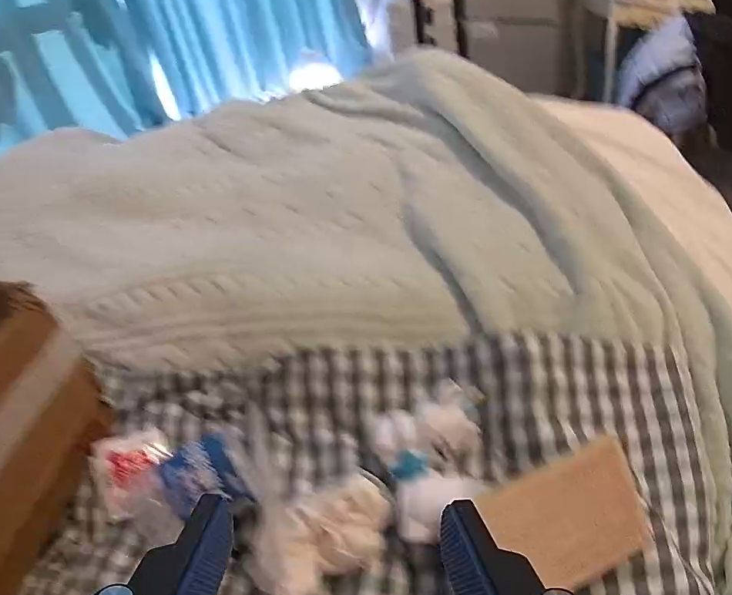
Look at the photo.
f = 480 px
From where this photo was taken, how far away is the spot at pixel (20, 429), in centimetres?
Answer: The spot at pixel (20, 429) sits about 24.6 cm away.
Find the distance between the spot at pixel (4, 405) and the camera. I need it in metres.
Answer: Close to 0.235 m.
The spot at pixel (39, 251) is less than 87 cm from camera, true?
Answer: yes
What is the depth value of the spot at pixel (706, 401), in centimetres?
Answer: It's about 30.9 cm away.
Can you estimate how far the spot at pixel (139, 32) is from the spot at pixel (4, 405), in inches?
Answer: I get 88.9 in.
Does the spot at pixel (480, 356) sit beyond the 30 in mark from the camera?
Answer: no
